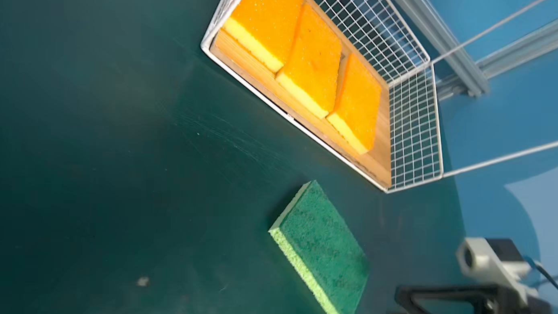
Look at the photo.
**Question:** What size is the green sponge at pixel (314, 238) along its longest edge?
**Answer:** 11.6 cm

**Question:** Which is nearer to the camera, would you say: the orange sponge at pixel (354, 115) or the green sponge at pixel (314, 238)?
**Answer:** the green sponge

